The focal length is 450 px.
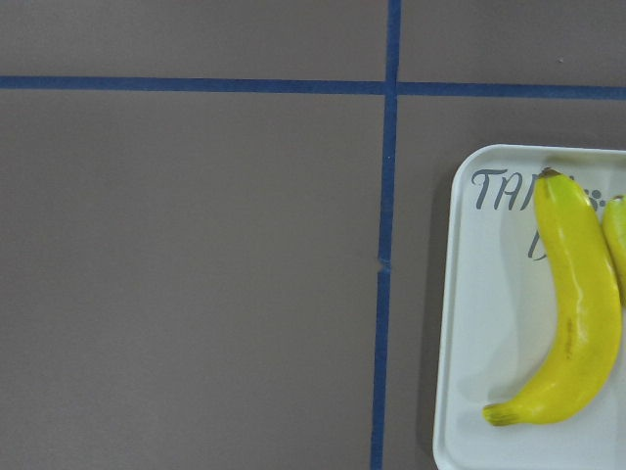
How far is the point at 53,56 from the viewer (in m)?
0.35

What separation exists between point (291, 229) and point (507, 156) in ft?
0.57

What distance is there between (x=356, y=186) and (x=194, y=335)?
0.17 meters

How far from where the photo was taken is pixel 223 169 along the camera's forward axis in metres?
0.35

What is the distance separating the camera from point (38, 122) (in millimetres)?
352

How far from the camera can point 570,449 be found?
363 millimetres

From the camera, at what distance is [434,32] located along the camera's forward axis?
13.51 inches

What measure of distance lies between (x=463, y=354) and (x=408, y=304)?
5.9cm

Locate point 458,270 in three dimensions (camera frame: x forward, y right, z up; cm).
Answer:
(35.3, 11.2, -2.6)

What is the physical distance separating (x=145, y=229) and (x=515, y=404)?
1.029 feet

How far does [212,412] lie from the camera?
0.36 meters

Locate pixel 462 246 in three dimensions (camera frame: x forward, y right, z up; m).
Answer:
(0.352, 0.115, -0.007)

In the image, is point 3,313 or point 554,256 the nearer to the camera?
point 554,256

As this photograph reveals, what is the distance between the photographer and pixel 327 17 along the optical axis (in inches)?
13.52

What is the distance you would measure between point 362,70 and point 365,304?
0.18 meters

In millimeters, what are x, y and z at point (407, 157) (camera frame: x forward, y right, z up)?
(350, 72, 62)

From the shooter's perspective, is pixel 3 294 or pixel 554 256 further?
pixel 3 294

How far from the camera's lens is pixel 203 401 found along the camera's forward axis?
14.33 inches

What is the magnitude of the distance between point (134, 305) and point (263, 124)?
174 millimetres

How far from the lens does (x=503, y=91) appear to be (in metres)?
0.35
